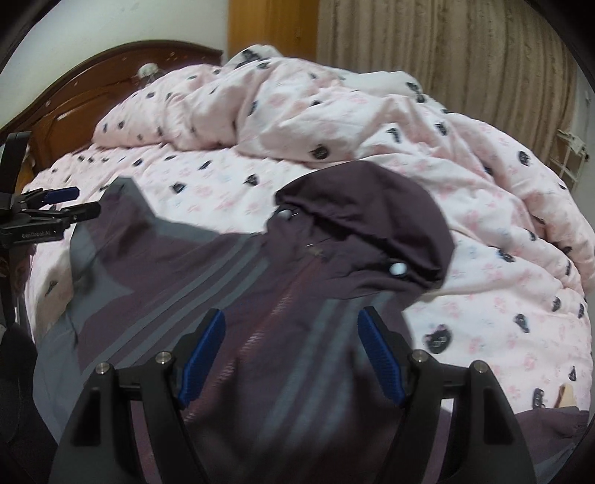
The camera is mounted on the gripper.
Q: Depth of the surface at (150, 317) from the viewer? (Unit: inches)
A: 6.7
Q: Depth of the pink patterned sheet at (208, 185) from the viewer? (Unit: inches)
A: 14.6
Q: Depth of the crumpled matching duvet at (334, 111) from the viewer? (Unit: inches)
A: 12.3
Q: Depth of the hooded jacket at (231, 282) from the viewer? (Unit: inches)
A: 7.9
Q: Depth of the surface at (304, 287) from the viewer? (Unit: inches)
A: 7.8
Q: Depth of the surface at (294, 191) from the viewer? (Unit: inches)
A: 11.6
